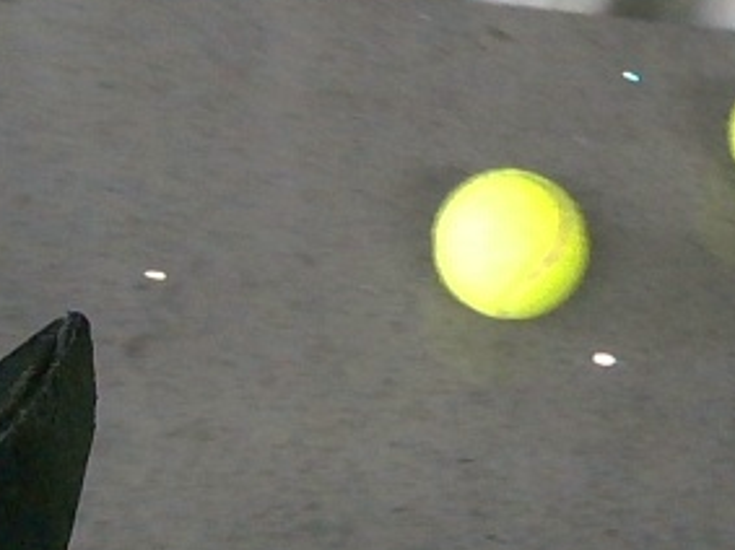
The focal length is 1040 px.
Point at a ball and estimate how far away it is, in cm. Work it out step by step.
Pixel: (510, 232)
Edge pixels: (435, 243), (588, 243)
Size in the image = 588 - 435 = 153 px
Real size: about 6.5 cm
Distance from the camera = focal length * real size / size in the image = 1040 * 6.5 / 153 = 44.2 cm
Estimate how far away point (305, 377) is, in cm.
43.9
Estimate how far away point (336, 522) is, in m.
0.400
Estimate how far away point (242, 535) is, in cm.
39.3
